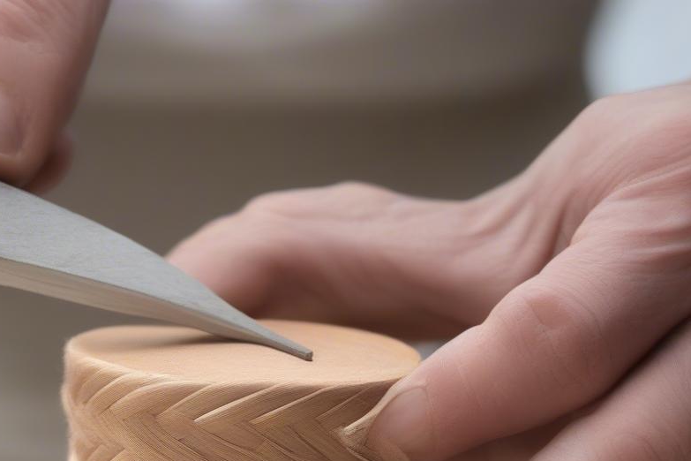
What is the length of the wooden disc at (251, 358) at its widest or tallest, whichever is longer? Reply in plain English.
Roughly 0.053 metres.
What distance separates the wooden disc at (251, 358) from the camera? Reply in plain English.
The depth is 0.270 metres.
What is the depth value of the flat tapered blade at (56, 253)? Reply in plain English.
Looks like 0.273 metres.
